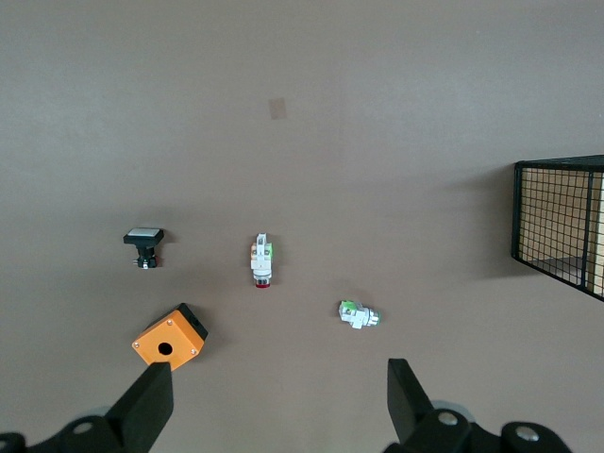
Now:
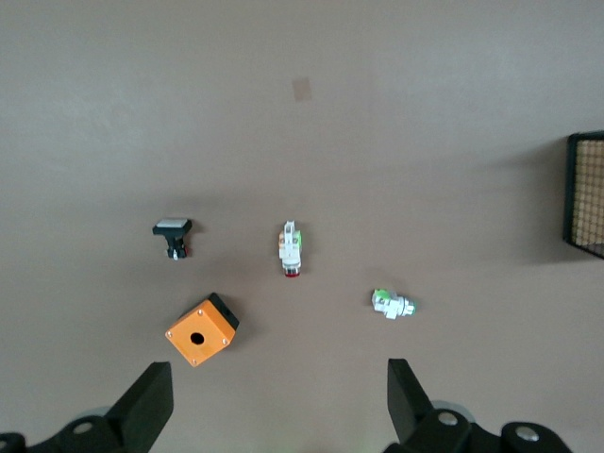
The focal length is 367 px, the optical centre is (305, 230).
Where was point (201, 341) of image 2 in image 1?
[169, 351]
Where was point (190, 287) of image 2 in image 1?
[159, 297]
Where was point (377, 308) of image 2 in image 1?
[343, 318]
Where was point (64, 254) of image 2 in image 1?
[26, 262]
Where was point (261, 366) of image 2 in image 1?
[229, 377]
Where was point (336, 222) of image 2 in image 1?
[306, 235]
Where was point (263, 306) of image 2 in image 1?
[233, 316]
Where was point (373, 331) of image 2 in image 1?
[339, 341]
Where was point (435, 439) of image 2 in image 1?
on the gripper
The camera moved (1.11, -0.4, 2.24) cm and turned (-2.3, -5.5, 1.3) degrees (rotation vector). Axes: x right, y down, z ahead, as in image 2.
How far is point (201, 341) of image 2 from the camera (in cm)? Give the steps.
In image 1: (169, 351)
Lens distortion: small
Corrected for the turn = (169, 351) rotated by (2.3, 5.5, -1.3) degrees = (212, 334)
Parallax in x = 212 - 201 = 11 px
Pixels from centre = 212 - 305 = -93 px
Depth = (focal length * move right - pixels from centre * move ahead) / parallax = (367 * 1.11 - (-93) * 2.24) / 11 = (407.37 - (-208.32)) / 11 = 615.69 / 11 = 56.0 cm
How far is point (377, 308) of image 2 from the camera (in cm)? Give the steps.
In image 1: (343, 318)
Lens distortion: small
Corrected for the turn = (343, 318) rotated by (2.3, 5.5, -1.3) degrees = (380, 302)
Parallax in y = 302 - 308 = -6 px, too small to triangulate
Estimated depth ~ 55.1 cm
